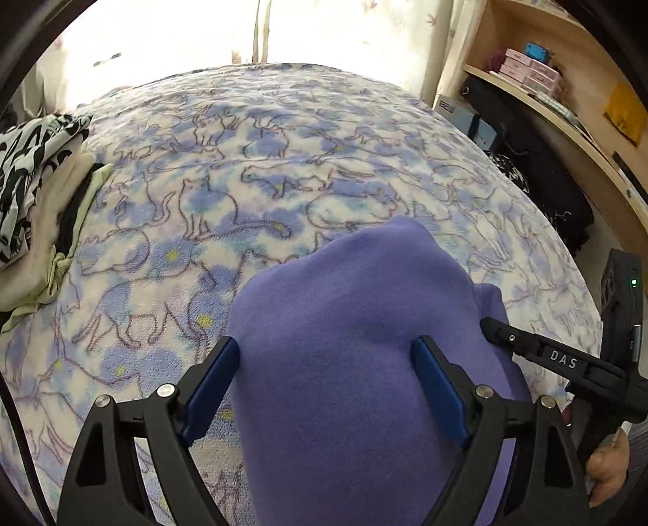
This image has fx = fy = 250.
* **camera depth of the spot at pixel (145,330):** 16.6 cm
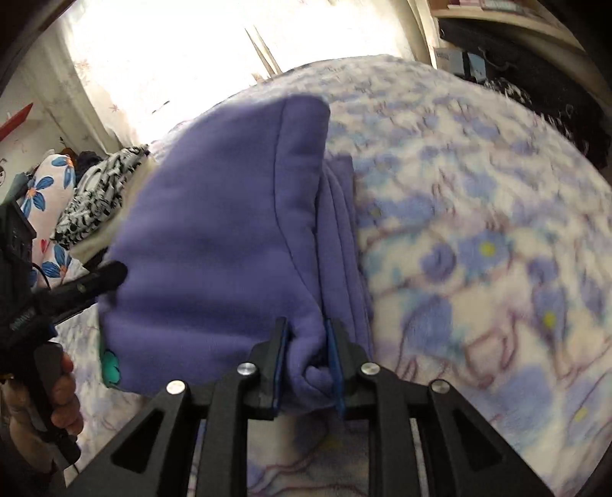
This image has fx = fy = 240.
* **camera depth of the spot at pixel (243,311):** 12.1 cm
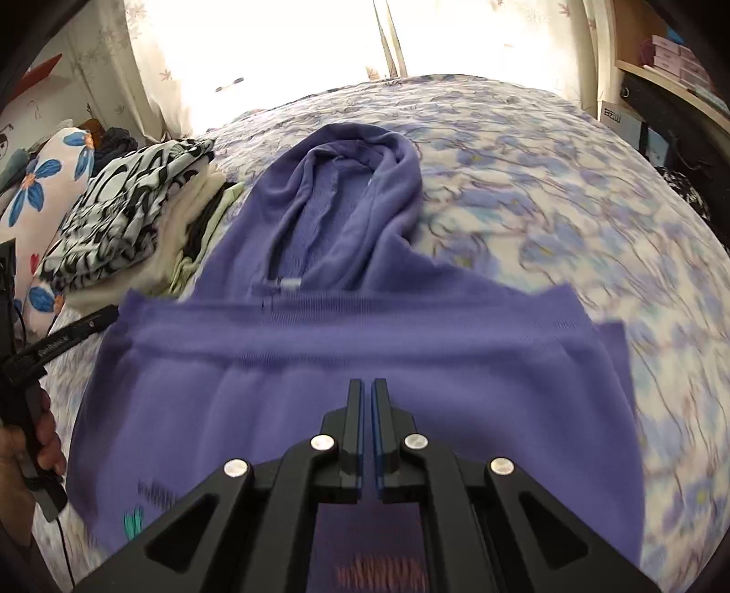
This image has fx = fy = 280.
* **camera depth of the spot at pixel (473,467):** 6.8 cm
